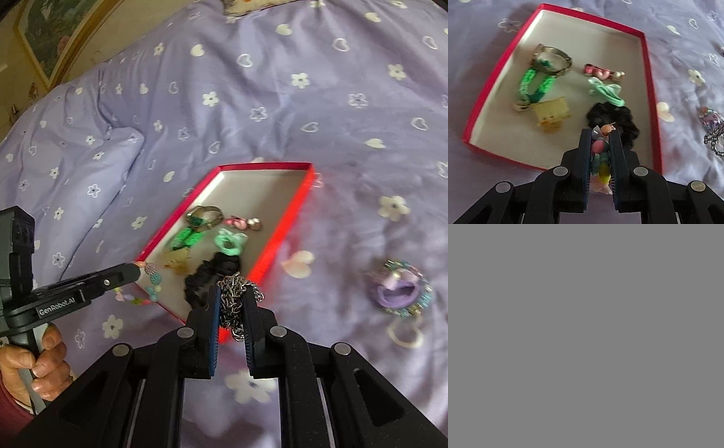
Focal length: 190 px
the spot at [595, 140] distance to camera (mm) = 121
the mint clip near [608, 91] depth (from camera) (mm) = 250
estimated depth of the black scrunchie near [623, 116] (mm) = 229
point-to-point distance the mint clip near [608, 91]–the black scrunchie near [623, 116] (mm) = 42
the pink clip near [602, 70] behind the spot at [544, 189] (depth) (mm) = 195
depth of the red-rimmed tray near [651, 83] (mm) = 264
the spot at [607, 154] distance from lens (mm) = 109
